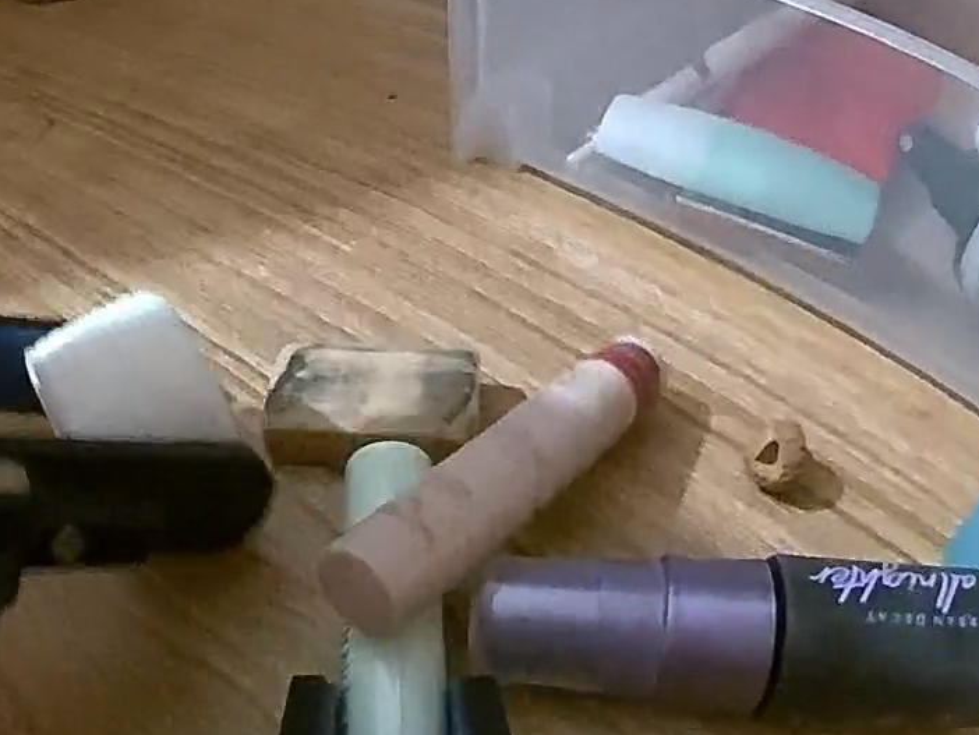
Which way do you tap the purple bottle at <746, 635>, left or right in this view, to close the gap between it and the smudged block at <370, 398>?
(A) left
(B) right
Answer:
A
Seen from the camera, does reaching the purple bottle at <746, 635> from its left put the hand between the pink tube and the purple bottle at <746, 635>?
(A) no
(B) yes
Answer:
B
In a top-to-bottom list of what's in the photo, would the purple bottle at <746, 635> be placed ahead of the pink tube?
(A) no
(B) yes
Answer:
A
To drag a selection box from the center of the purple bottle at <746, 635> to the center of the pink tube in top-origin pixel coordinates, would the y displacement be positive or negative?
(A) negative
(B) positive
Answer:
A
